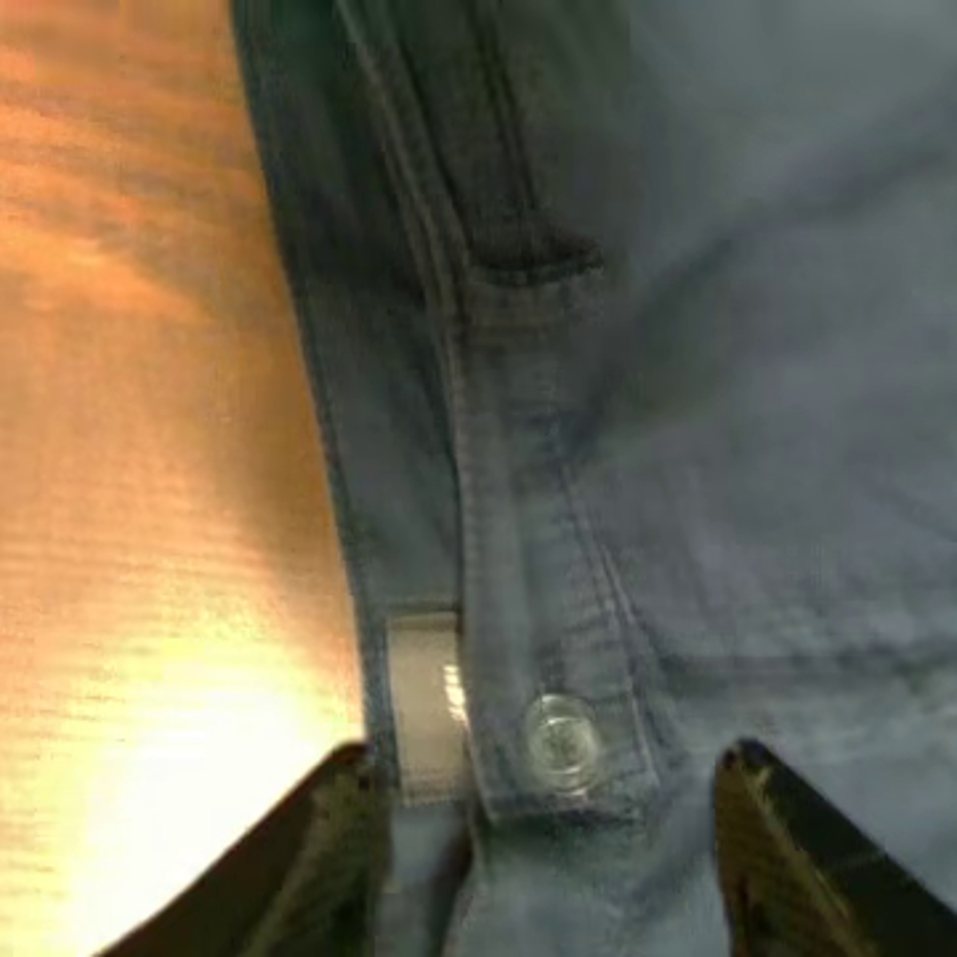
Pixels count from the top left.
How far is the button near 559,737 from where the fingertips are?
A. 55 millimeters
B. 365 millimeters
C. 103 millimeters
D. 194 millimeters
C
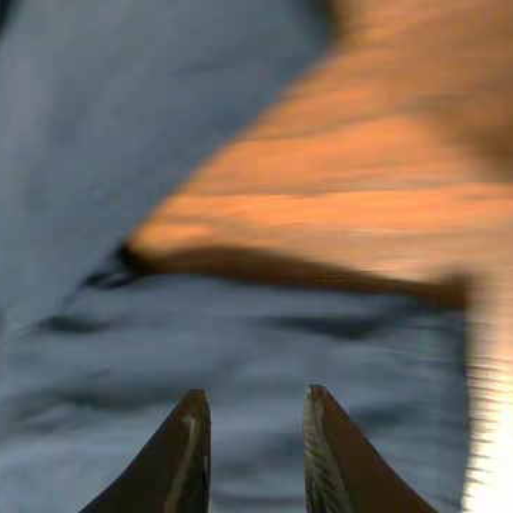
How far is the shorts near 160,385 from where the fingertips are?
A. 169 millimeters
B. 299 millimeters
A
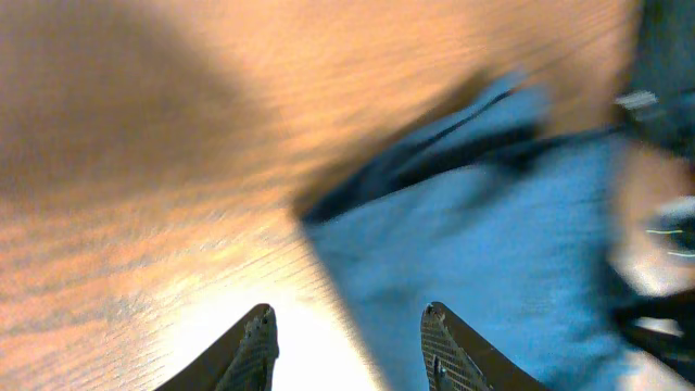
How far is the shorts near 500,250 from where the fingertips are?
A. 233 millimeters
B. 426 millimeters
A
